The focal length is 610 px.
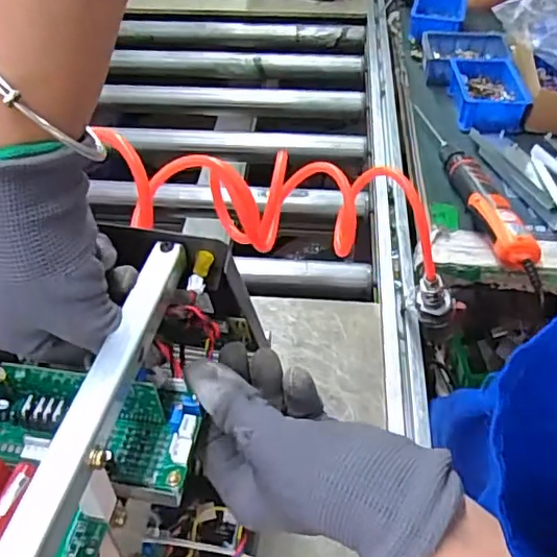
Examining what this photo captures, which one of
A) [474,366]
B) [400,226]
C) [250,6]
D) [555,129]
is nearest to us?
[400,226]

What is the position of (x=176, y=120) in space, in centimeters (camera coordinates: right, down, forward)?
(-18.9, -29.3, 111.5)

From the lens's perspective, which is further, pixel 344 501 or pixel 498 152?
pixel 498 152

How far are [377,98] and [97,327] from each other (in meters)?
0.89

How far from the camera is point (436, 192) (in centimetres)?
85.8

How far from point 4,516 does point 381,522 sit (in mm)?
157

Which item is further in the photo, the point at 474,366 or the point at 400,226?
the point at 474,366

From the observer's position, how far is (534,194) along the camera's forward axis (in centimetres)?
79.0

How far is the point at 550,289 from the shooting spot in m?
0.73

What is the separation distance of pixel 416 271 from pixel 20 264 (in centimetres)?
54.6

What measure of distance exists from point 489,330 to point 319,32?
715 mm

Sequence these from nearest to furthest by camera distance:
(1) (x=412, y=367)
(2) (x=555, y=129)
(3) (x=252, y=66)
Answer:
(1) (x=412, y=367), (2) (x=555, y=129), (3) (x=252, y=66)

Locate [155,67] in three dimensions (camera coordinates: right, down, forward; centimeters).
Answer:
(-25.1, -43.2, 122.6)

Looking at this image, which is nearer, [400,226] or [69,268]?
[69,268]

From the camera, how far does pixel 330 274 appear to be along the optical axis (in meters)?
0.76

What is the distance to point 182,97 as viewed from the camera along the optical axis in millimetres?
1102

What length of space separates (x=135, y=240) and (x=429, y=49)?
86.4cm

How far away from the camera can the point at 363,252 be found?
858 millimetres

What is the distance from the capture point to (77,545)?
268 mm

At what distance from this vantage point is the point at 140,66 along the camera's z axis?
1226mm

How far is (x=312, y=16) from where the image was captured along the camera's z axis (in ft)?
4.31

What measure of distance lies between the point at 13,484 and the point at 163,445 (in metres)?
0.07

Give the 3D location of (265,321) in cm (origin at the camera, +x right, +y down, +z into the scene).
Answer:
(-1.5, 4.8, 68.2)
